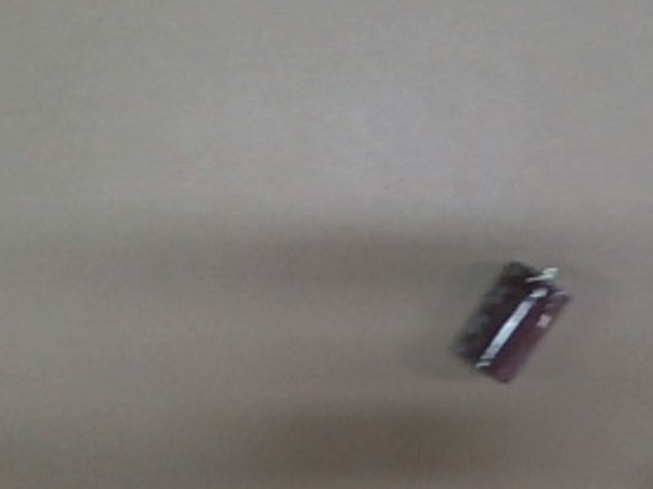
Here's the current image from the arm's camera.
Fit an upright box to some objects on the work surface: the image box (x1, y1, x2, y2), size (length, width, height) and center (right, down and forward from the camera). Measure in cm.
1. small dark red block: [454, 261, 570, 382]; [5.5, 3.1, 2.5]; [8.6, 3.4, 42.3] cm

